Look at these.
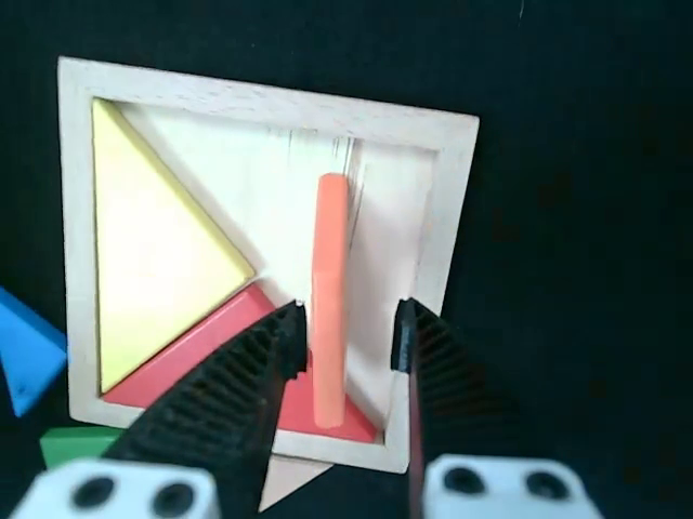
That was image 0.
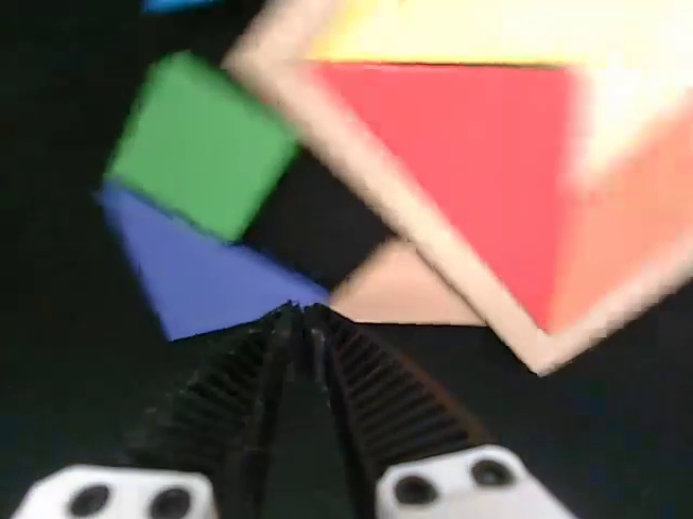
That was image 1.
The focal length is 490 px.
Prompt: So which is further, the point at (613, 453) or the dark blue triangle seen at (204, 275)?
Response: The point at (613, 453)

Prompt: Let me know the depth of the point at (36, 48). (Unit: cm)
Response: ~12.2 cm

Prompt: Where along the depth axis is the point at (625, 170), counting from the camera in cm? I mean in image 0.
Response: ~14.3 cm

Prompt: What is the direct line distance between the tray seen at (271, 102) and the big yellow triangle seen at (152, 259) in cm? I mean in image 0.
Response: ~6.4 cm

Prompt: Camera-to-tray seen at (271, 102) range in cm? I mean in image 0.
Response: ~14.3 cm

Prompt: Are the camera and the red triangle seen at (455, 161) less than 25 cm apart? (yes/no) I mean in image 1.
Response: Yes

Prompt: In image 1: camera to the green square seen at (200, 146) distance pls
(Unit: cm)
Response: ~12.3 cm

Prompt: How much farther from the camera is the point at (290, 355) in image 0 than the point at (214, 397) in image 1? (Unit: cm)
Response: 2.5 cm

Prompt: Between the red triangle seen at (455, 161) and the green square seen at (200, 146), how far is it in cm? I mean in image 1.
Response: ~6.5 cm

